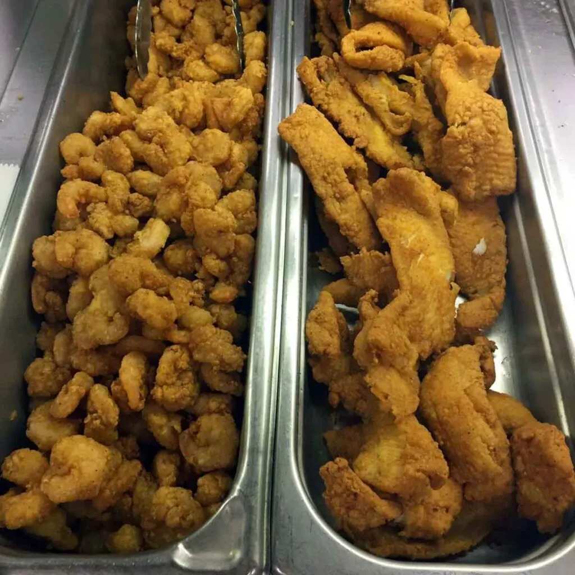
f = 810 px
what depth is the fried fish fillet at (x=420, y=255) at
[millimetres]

539 millimeters.

